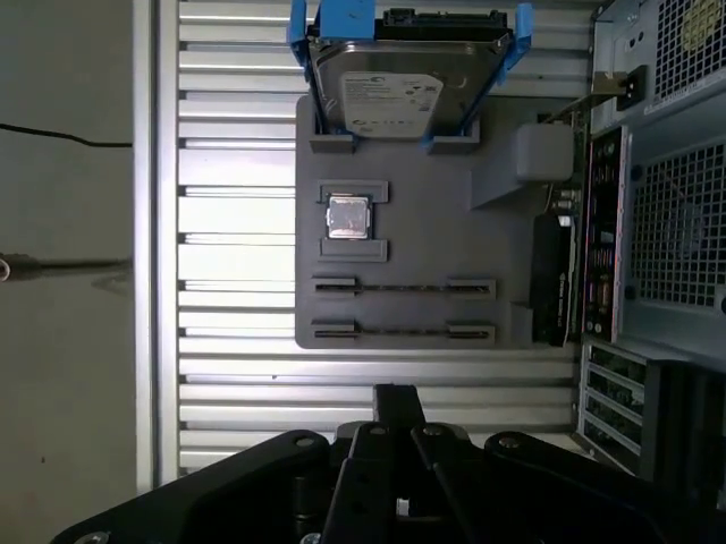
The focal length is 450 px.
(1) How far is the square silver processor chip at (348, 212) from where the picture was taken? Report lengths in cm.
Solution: 35.4cm
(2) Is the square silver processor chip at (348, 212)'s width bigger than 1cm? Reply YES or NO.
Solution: YES
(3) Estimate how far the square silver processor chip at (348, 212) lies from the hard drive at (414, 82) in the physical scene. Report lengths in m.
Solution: 0.124m
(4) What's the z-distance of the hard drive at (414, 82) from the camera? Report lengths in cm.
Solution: 25.4cm
